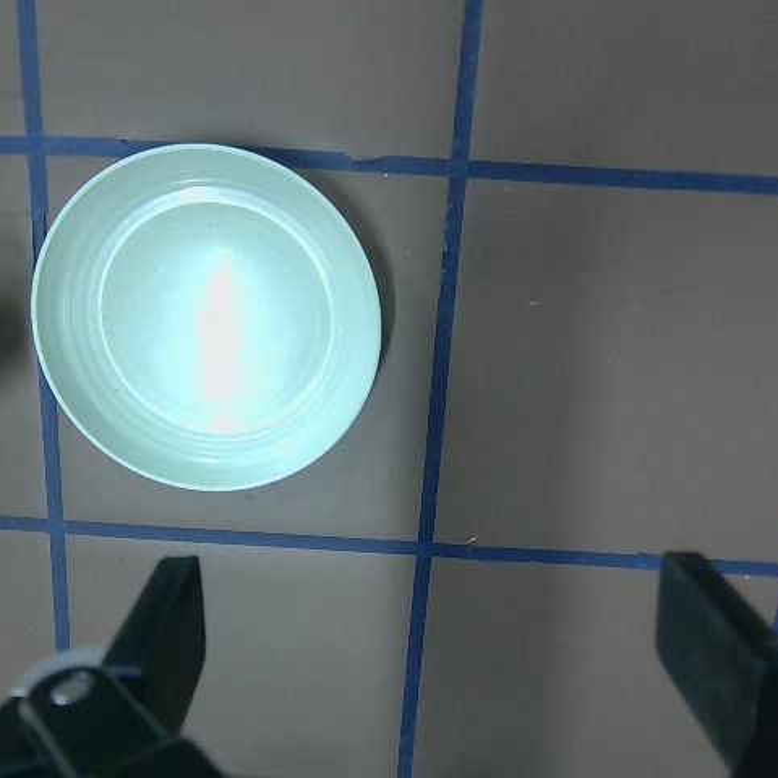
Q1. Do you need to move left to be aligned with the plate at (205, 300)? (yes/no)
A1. yes

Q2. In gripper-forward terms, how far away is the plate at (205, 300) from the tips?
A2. roughly 29.6 centimeters

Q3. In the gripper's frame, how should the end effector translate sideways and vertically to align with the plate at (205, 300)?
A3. left: 11.8 centimeters; up: 2.9 centimeters

